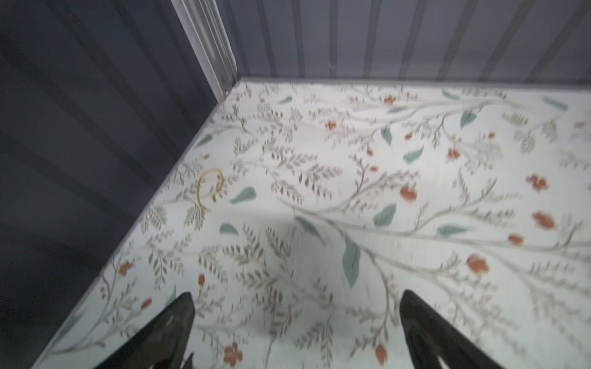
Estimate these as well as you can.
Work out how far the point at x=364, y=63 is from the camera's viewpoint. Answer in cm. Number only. 34.5
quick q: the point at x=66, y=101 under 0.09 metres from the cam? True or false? false
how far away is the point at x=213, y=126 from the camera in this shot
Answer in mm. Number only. 311
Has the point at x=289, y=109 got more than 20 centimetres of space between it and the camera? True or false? true
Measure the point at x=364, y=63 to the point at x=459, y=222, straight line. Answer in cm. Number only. 27.2
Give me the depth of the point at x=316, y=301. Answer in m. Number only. 0.168
